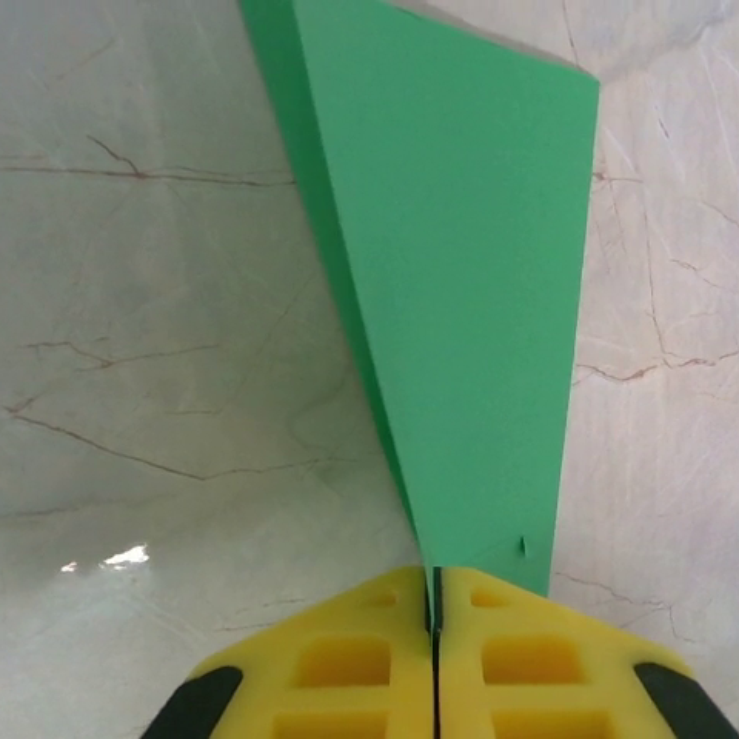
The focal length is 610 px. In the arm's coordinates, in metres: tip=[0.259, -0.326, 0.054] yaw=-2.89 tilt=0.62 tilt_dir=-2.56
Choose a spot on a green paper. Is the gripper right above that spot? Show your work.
Green paper: at (441, 145)
Where the gripper would land: (333, 508)
Offset right in the image ≈ 0.023 m
Offset up in the image ≈ 0.069 m
Image right, in the arm's axes = (cos(yaw), sin(yaw)) = (cos(-2.89), sin(-2.89)) = (-0.969, -0.249)
Image up, in the arm's axes = (-sin(yaw), cos(yaw)) = (0.249, -0.969)
Move = offset right · image right + offset up · image up = 0.023 · (-0.969, -0.249) + 0.069 · (0.249, -0.969) = (-0.005, -0.073) m
Goal = tip + move = (0.259, -0.326) + (-0.005, -0.073) = (0.254, -0.399) m
Length of the move = √((-0.005)² + (-0.073)²) = 0.073 m
Lined up (within 0.02 m)? 0.073 ≥ 0.02, so no
